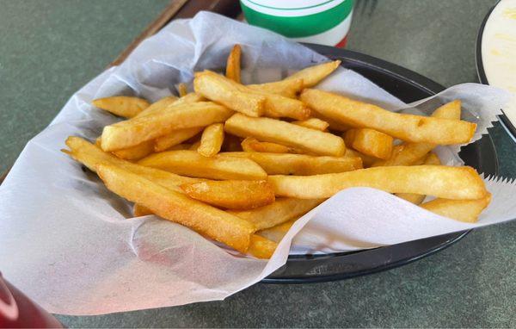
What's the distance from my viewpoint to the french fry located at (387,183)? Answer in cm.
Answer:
29.8cm
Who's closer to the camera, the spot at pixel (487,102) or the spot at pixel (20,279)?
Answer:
The spot at pixel (20,279)
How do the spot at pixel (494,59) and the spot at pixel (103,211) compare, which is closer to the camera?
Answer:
The spot at pixel (103,211)
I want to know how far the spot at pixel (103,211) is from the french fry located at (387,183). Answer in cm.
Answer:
13.1cm
